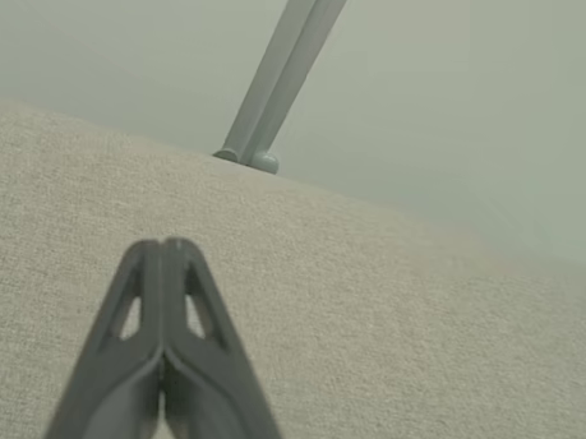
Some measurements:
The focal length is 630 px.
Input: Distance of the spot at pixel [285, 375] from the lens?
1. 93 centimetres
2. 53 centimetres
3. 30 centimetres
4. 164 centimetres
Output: 3. 30 centimetres
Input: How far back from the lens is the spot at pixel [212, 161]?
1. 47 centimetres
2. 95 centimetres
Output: 1. 47 centimetres
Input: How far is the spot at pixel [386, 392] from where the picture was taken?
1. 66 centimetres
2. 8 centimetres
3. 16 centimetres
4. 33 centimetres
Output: 4. 33 centimetres
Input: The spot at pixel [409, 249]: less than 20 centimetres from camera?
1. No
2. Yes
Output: 1. No
